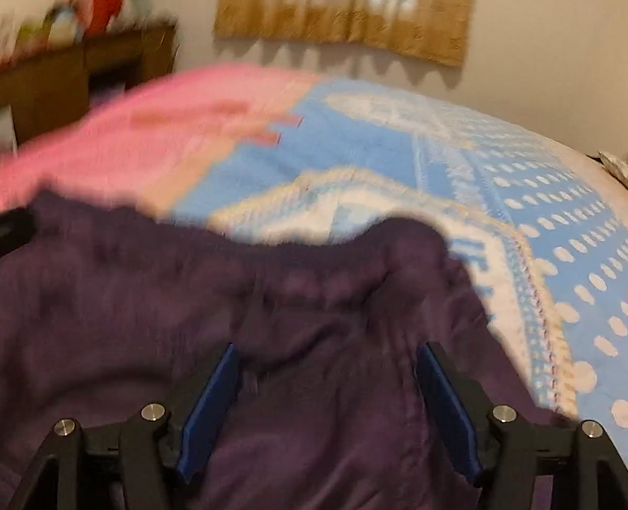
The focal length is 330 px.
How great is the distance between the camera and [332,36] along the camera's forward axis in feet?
4.810

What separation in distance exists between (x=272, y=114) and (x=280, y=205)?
1.006ft

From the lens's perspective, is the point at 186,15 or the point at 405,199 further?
the point at 186,15

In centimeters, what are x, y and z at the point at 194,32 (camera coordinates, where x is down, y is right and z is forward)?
(-139.2, -76.1, 160.5)

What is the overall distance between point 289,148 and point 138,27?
166.7 cm

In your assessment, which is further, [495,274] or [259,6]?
[259,6]

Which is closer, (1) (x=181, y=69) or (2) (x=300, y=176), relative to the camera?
(2) (x=300, y=176)

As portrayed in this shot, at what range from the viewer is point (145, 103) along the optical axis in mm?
540

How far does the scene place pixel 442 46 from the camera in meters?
1.373

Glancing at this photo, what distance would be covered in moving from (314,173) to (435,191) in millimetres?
153

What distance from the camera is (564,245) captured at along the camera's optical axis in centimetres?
33.2

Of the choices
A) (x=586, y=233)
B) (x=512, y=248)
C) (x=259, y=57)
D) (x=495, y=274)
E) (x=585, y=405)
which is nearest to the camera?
(x=585, y=405)

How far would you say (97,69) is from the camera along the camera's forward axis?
1.155m

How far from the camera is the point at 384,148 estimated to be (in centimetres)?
47.8

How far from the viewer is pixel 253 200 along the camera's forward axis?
32.8cm

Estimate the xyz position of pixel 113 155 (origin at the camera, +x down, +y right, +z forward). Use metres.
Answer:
(-0.132, -0.267, 0.362)

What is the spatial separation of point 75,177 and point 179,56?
6.337 ft

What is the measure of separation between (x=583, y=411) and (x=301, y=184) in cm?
35.1

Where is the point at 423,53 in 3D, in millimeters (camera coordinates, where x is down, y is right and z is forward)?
(-1071, 566, 1423)

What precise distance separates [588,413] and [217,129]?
563mm

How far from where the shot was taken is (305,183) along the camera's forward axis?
0.362 metres

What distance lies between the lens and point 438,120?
0.694 meters

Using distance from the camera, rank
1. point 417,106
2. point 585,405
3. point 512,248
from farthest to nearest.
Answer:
1. point 417,106
2. point 512,248
3. point 585,405
